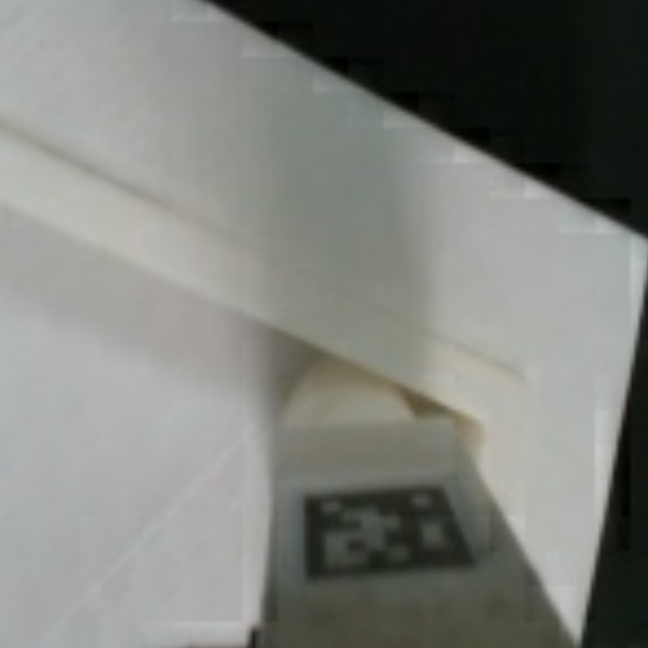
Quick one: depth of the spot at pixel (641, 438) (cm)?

16.5 centimeters.

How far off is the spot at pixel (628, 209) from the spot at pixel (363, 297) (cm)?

7.2 centimeters.

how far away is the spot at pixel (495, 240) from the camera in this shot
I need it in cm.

12.7 centimeters.

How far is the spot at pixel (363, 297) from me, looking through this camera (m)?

0.126 meters.

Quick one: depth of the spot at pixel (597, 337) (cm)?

13.1 centimeters.

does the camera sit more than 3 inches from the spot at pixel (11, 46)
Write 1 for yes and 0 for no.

1

